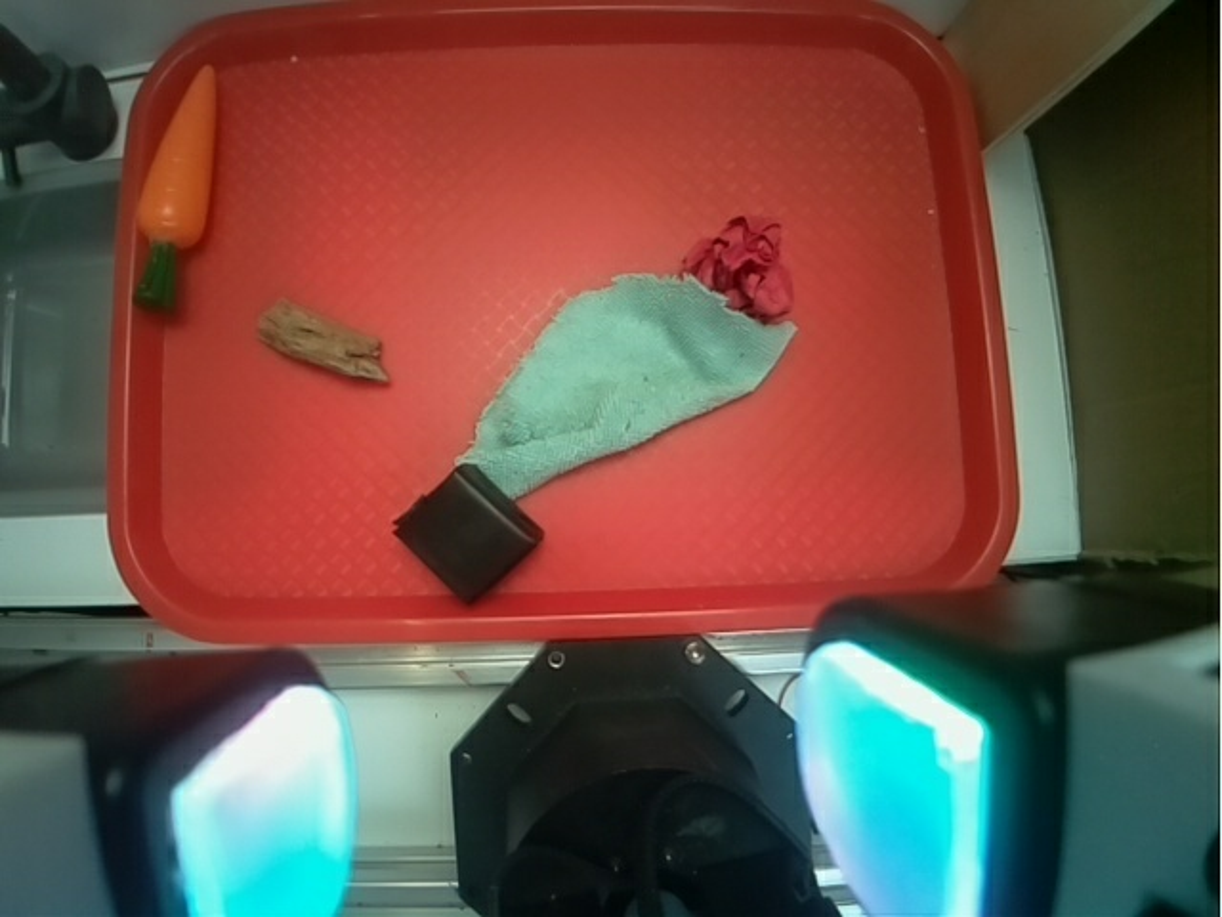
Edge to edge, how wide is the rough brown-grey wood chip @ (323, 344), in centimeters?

About 2.2 cm.

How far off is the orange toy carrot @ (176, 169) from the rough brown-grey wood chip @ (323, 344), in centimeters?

About 11.1 cm.

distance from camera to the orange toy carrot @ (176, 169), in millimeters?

About 274 mm.

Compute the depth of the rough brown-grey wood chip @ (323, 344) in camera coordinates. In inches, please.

About 10.7 in.

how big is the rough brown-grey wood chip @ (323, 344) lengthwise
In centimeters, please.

About 5.8 cm.

